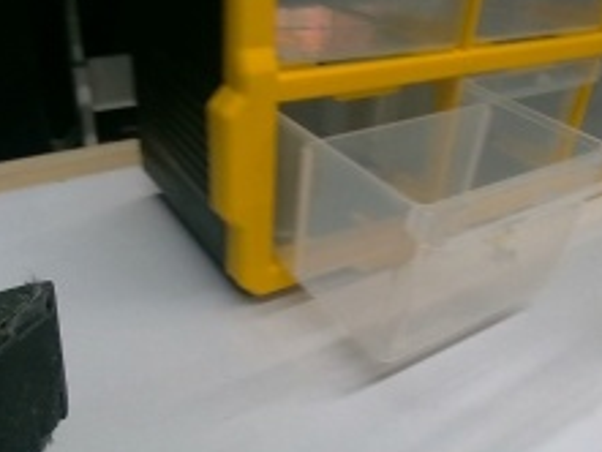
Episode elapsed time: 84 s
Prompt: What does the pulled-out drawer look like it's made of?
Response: It looks like clear, slightly cloudy plastic.

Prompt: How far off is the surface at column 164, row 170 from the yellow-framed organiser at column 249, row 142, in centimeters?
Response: 11.5 centimeters

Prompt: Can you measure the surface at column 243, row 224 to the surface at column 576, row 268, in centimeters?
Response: 21.8 centimeters

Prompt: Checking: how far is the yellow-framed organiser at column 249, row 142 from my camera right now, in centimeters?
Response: 25.8 centimeters

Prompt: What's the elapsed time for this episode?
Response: 84 s

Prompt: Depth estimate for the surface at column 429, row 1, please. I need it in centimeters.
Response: 29.4 centimeters

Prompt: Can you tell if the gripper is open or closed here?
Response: Not for certain, since only one dark finger is visible at the left edge.

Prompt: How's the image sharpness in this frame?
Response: Blurry and low-res

